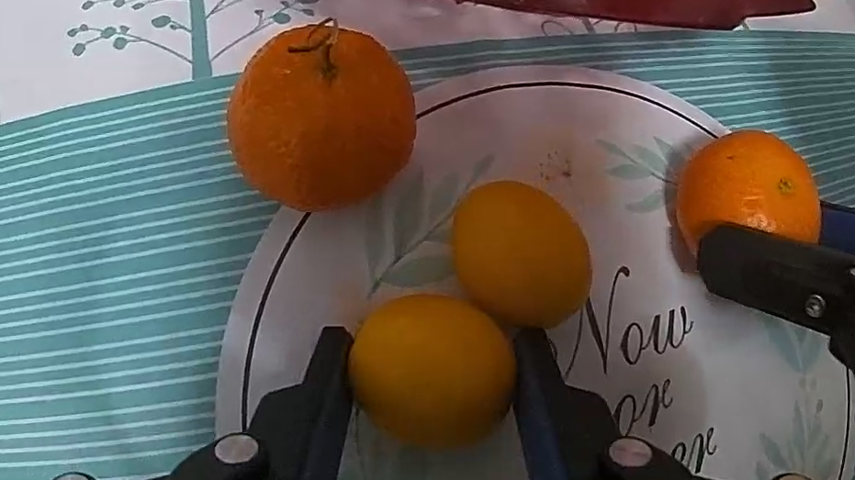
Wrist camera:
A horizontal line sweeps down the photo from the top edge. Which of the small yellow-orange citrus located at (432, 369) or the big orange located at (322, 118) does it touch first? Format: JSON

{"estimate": "the big orange"}

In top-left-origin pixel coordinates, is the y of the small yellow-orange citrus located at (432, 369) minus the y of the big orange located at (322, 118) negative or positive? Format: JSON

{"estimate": "positive"}

